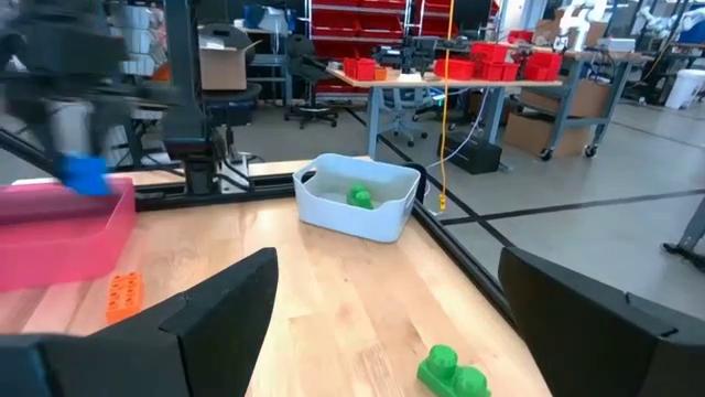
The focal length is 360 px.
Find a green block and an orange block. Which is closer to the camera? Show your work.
Green block: at (454, 381), depth ≈ 32.9 cm
Orange block: at (126, 293), depth ≈ 41.0 cm
Comparison: 32.9 < 41.0
Answer: green block
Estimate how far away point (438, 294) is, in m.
0.462
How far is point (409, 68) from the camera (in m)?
2.681
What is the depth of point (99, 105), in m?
0.323
